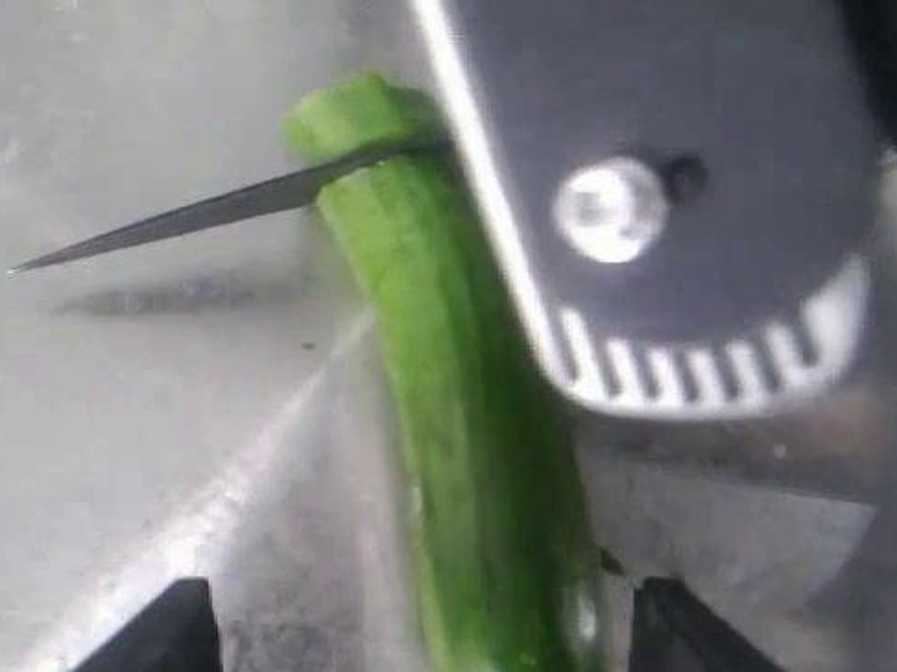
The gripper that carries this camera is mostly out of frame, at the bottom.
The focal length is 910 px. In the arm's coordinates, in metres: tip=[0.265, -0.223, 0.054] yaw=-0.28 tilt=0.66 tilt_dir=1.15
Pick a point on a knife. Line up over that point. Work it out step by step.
Knife: pixel (226, 207)
Going straight down, the gripper lands at: (409, 649)
Offset right in the picture ~ -0.034 m
Offset up in the picture ~ 0.077 m
Picture right, in the arm's axes = (cos(yaw), sin(yaw)) = (cos(-0.28), sin(-0.28)) = (0.961, -0.276)
Picture up, in the arm's axes = (-sin(yaw), cos(yaw)) = (0.276, 0.961)
Move = offset right * picture right + offset up * picture up = -0.034 * (0.961, -0.276) + 0.077 * (0.276, 0.961) = (-0.011, 0.083) m
Goal = tip + move = (0.265, -0.223) + (-0.011, 0.083) = (0.254, -0.140) m
Distance to move = sqrt((-0.011)**2 + 0.083**2) = 0.084 m
Lined up already (within 0.02 m)? 0.084 >= 0.02, so no
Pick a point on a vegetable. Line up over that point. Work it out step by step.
Vegetable: pixel (475, 480)
Going straight down, the gripper lands at: (409, 649)
Offset right in the picture ~ 0.005 m
Offset up in the picture ~ 0.021 m
Picture right, in the arm's axes = (cos(yaw), sin(yaw)) = (cos(-0.28), sin(-0.28)) = (0.961, -0.276)
Picture up, in the arm's axes = (-sin(yaw), cos(yaw)) = (0.276, 0.961)
Move = offset right * picture right + offset up * picture up = 0.005 * (0.961, -0.276) + 0.021 * (0.276, 0.961) = (0.011, 0.019) m
Goal = tip + move = (0.265, -0.223) + (0.011, 0.019) = (0.276, -0.204) m
Distance to move = sqrt(0.011**2 + 0.019**2) = 0.022 m
Lined up already (within 0.02 m)? 0.022 >= 0.02, so no
